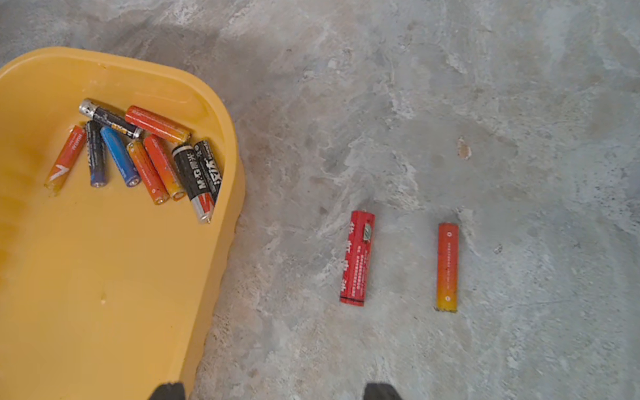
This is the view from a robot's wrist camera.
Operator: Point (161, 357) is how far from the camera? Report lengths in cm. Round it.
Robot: Roughly 26 cm.
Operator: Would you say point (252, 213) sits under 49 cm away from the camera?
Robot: yes
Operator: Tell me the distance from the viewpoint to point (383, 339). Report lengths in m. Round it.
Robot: About 0.26 m.
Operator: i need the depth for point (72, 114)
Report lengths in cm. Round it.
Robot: Point (72, 114) sits about 28 cm away.
